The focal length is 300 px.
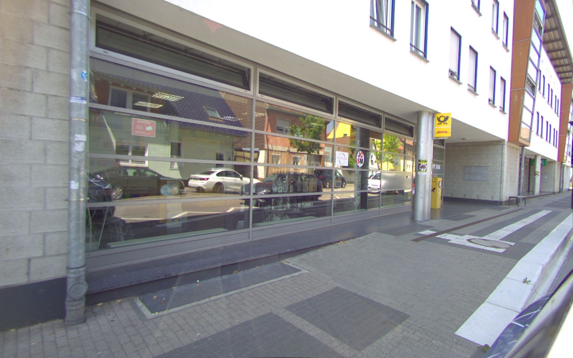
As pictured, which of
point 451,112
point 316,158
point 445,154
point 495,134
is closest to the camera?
point 316,158

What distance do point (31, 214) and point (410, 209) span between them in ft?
34.0

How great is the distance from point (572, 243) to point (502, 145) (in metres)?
8.76

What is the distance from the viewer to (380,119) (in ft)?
29.1

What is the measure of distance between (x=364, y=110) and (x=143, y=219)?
6495 millimetres

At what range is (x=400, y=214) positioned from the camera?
9316 millimetres

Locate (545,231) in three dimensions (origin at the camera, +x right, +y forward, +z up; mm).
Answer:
(6394, 7214, -1308)

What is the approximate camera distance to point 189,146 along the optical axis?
35.6 ft

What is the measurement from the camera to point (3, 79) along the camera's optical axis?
2440 millimetres

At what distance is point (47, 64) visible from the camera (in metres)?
2.62

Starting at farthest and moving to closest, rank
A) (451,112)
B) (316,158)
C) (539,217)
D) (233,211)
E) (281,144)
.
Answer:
(539,217), (451,112), (316,158), (281,144), (233,211)

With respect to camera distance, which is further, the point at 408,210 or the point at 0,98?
the point at 408,210

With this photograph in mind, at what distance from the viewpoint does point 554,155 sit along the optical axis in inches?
958

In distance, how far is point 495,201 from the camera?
14.2 metres

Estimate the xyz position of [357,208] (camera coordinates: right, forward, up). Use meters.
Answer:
(2.26, 8.93, -0.94)

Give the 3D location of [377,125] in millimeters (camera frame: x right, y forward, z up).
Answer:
(2722, 8492, 1377)

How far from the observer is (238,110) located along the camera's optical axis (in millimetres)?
8125

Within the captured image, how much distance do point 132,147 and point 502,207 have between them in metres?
14.2

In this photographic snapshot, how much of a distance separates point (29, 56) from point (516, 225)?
1019 cm

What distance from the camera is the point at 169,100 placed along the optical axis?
7.19m

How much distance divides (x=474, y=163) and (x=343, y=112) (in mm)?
10663

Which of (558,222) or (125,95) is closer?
(125,95)

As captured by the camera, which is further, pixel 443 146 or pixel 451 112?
pixel 443 146
